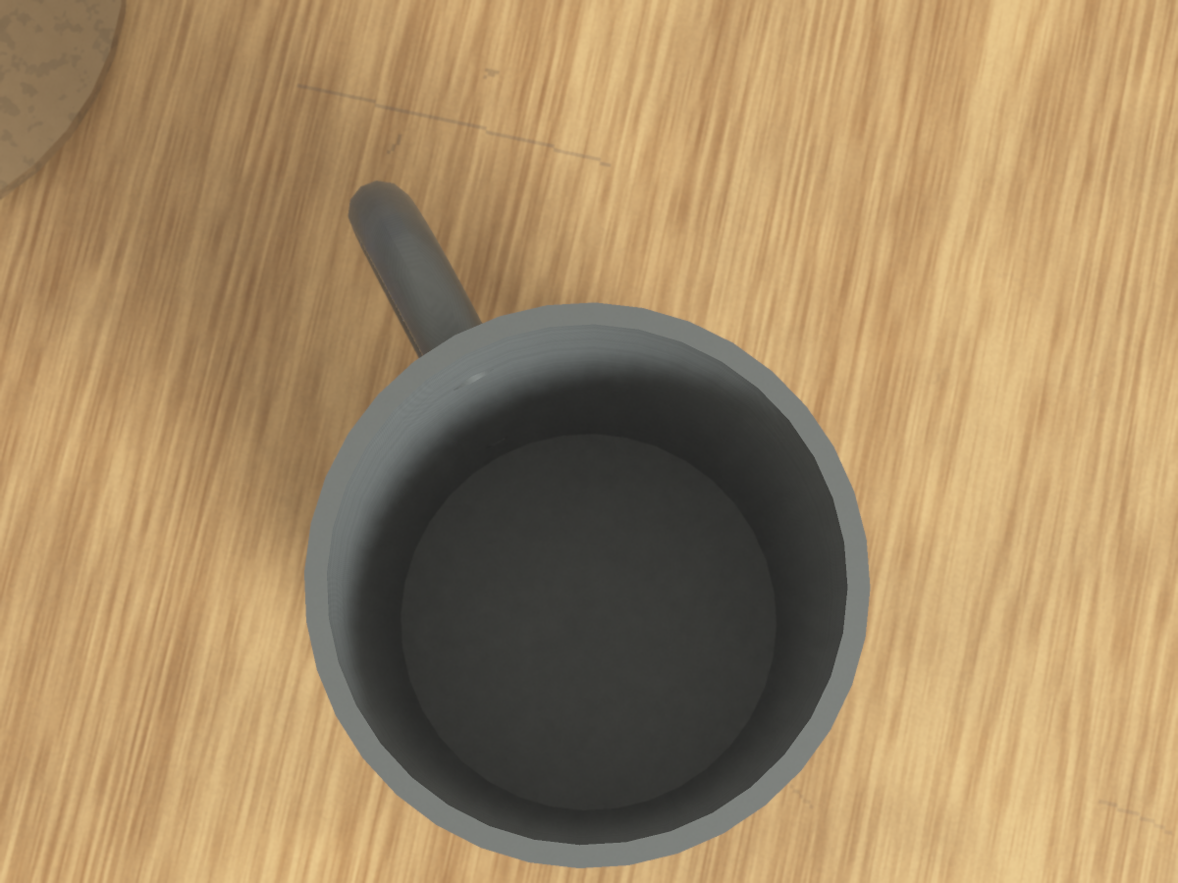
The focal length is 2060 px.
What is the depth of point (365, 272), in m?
0.393
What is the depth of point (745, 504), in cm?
37.0
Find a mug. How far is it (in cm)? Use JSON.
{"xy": [578, 570], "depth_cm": 38.1}
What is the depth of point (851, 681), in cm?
27.2
